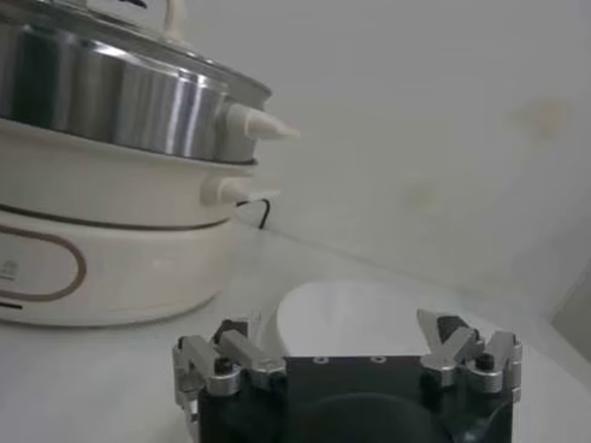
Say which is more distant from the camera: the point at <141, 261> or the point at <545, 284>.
the point at <545, 284>
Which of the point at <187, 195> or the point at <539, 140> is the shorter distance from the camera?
the point at <187, 195>
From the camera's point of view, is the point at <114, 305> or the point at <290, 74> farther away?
the point at <290, 74>
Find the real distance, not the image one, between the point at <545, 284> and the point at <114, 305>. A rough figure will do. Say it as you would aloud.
sixty-seven centimetres
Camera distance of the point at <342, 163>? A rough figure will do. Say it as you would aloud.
sixty-eight centimetres
